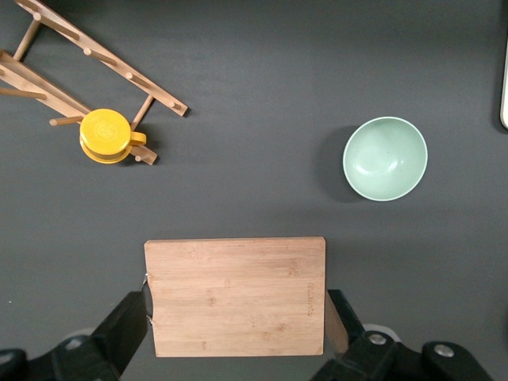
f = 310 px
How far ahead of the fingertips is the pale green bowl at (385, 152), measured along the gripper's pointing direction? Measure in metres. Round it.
0.37 metres
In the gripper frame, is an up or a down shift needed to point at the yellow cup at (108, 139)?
Up
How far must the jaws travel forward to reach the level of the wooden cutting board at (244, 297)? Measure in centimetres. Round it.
40 centimetres
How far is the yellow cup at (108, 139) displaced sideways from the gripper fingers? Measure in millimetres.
200 millimetres to the left
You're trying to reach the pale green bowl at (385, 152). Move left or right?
Right
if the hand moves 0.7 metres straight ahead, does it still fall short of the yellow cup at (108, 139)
No
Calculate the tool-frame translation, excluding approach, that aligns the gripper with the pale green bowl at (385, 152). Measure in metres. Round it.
0.23 metres to the right; 0.10 metres up
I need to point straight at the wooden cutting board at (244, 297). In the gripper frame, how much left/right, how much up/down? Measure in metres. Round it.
0.01 metres to the left; 0.17 metres down
